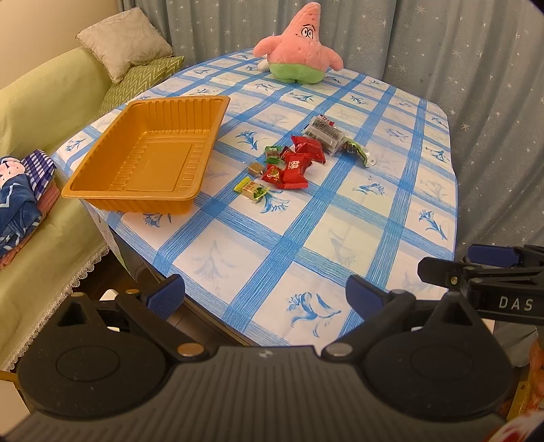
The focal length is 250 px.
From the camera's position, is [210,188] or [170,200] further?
[210,188]

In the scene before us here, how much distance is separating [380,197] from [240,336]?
290 millimetres

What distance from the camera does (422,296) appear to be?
0.264 m

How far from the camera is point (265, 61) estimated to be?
66.6 cm

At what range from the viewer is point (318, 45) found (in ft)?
1.815

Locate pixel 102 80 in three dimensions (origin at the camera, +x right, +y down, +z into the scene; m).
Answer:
(-0.889, -0.734, 1.026)

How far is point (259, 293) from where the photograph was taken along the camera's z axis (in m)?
0.271

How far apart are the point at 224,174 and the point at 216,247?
134mm

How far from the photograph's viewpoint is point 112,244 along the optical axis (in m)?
0.670

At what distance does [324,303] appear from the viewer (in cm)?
26.4

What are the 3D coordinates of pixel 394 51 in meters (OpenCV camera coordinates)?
(0.470, -0.593, 0.688)

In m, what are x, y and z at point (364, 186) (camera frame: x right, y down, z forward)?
(0.160, -0.047, 0.387)

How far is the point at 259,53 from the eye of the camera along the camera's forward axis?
57.7cm

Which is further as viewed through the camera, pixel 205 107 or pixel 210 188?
pixel 205 107

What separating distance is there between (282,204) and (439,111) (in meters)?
0.698

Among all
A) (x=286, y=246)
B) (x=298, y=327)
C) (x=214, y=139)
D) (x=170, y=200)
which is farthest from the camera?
(x=214, y=139)

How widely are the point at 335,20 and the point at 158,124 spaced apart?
80.4cm

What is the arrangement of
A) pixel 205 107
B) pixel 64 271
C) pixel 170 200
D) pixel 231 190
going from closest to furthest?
1. pixel 170 200
2. pixel 231 190
3. pixel 205 107
4. pixel 64 271

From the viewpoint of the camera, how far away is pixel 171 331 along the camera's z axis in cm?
6.7

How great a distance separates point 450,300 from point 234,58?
36.80 inches

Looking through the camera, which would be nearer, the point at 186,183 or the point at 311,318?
the point at 311,318

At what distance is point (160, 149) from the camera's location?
42.9 cm

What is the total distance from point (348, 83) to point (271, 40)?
278mm
